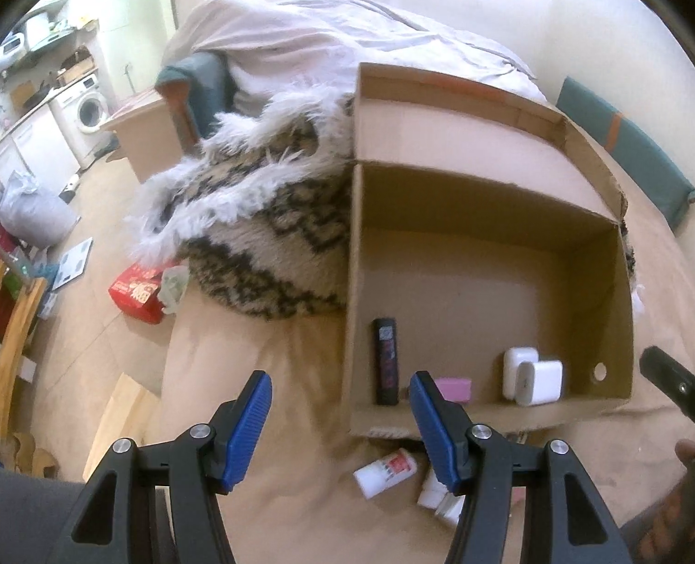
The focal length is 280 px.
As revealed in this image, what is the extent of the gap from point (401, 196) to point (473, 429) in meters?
0.195

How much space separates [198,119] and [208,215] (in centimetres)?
25.8

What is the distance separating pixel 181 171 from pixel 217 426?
33.0 cm

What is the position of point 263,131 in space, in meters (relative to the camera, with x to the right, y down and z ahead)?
(-0.084, -0.154, 0.251)

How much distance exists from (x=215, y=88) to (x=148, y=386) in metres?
0.789

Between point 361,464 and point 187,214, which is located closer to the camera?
point 361,464

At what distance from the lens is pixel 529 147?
0.818 feet

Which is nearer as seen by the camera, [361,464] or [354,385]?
[361,464]

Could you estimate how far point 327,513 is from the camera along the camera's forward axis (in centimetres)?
17.8

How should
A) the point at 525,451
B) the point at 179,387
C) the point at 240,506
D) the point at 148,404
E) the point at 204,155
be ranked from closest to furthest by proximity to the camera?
the point at 525,451, the point at 240,506, the point at 179,387, the point at 204,155, the point at 148,404

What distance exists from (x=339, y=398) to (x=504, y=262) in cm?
22.7

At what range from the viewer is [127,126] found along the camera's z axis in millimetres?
530

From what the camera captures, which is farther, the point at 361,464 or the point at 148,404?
the point at 148,404

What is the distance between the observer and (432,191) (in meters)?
0.216

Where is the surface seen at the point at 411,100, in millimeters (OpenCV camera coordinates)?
(79, -223, 290)

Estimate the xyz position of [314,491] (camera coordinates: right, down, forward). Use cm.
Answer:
(-2.7, 17.4, 18.9)

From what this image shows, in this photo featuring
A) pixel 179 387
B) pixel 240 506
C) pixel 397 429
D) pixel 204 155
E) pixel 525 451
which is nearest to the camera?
pixel 525 451

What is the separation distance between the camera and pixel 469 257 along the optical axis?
283 millimetres

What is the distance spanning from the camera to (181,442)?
0.061 meters

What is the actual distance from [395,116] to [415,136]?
50 mm

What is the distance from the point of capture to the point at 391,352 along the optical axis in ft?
0.815

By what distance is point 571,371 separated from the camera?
249 millimetres

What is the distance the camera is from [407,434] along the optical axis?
0.149 metres
